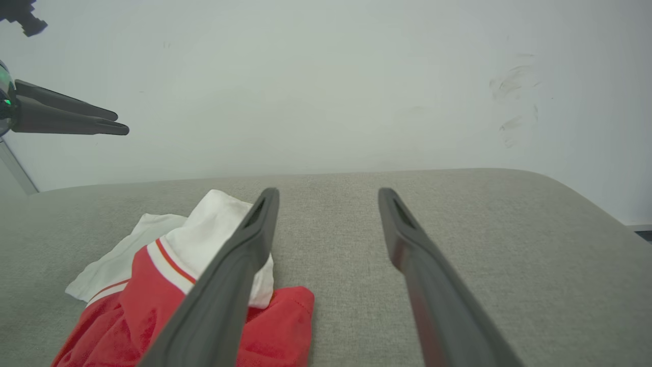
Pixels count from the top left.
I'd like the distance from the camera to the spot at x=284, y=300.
0.189 meters
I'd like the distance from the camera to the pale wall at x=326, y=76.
0.538 meters
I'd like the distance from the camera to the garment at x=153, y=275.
0.182 meters
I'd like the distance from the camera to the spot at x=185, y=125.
0.615 meters
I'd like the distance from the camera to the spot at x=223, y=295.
0.063 meters
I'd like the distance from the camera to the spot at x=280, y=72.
0.541 meters
